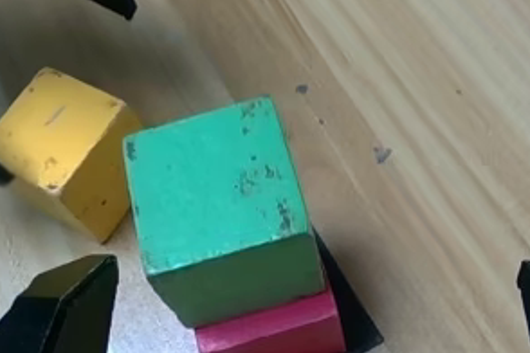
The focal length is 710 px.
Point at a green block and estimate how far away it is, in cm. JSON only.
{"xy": [219, 204], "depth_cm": 16.9}
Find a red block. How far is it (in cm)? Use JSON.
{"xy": [265, 343], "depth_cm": 20.0}
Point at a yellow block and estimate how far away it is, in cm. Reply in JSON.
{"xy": [58, 139], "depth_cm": 24.1}
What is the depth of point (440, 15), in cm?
28.1
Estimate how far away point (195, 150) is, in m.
0.176
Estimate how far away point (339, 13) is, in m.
0.289
